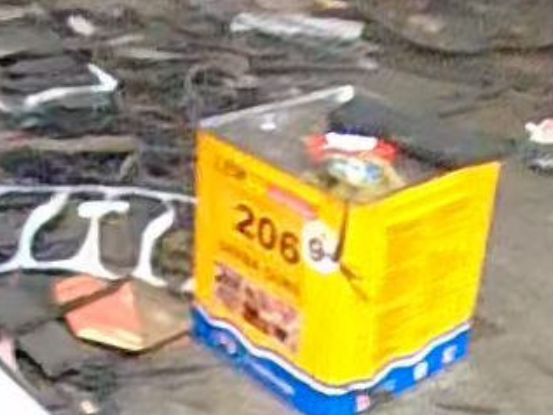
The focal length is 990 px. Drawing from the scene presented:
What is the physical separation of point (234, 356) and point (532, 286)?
1.347 feet

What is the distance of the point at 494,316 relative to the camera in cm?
116.1

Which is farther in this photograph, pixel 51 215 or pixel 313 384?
pixel 51 215

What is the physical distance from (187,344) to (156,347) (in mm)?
35

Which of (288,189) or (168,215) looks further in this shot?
(168,215)

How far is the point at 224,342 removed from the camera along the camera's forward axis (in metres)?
1.083

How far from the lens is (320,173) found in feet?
3.065

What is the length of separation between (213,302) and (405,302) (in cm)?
22.5

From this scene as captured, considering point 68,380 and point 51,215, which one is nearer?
point 68,380

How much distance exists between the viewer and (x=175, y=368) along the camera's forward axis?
1.071m

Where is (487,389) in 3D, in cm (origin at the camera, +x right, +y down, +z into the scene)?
(22.8, 19.7, 105.7)

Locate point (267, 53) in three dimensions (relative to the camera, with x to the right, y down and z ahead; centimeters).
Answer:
(-1.8, -32.3, 209.8)

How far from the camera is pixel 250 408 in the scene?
102.2cm

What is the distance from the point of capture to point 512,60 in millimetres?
2001

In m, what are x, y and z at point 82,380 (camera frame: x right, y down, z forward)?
(-0.202, 0.181, 1.045)

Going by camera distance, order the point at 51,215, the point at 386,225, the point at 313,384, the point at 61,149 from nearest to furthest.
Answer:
the point at 386,225, the point at 313,384, the point at 51,215, the point at 61,149

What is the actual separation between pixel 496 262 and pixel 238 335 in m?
0.392

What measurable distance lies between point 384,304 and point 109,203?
0.578 m

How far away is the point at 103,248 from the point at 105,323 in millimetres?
188

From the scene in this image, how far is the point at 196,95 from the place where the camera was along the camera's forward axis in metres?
1.842

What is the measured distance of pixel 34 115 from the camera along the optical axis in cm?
171.4

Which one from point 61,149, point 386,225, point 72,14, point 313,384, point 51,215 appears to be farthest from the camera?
point 72,14

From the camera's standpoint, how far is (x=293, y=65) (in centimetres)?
207.3
